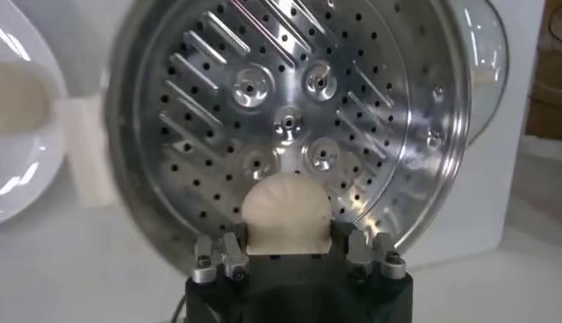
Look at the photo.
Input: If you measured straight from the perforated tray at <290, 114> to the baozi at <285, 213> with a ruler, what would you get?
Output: 0.110m
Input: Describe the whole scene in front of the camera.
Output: A black gripper holds a pale, rounded, bun-like item over a shiny round metal steamer tray on a white surface. To the left is part of a white plate with another pale round item on it. A clear, rounded object is partly visible behind the tray on the right.
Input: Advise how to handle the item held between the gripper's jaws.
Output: Hold it with a light, even grip so that it isn't squashed or dented.
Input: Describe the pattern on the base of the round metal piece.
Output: It has many small round holes, along with raised diagonal ridges and a few round dimples.
